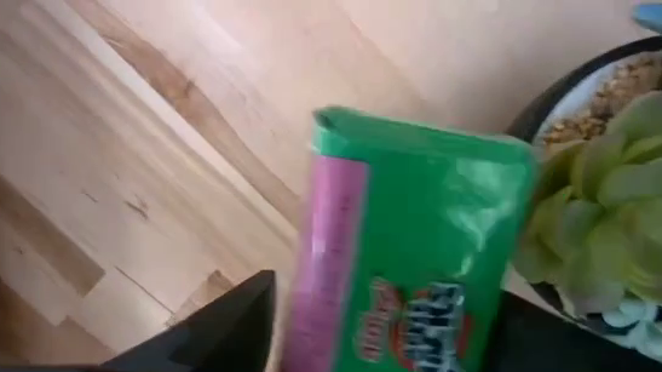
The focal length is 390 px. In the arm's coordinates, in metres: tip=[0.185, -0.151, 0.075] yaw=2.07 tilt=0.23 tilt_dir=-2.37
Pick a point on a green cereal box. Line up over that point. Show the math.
Green cereal box: at (414, 279)
Going straight down, the gripper lands at: (368, 289)
Gap right in the image: about 0.008 m
Gap up in the image: about 0.012 m
Image right, in the arm's axes = (cos(yaw), sin(yaw)) = (cos(2.07), sin(2.07)) = (-0.479, 0.878)
Image up, in the arm's axes = (-sin(yaw), cos(yaw)) = (-0.878, -0.479)
Move = gap right * image right + gap up * image up = 0.008 * (-0.479, 0.878) + 0.012 * (-0.878, -0.479) = (-0.014, 0.001) m
Goal = tip + move = (0.185, -0.151) + (-0.014, 0.001) = (0.171, -0.150) m
Distance to move = sqrt((-0.014)^2 + 0.001^2) = 0.014 m
Already lined up (within 0.02 m)? 0.014 < 0.02, so yes
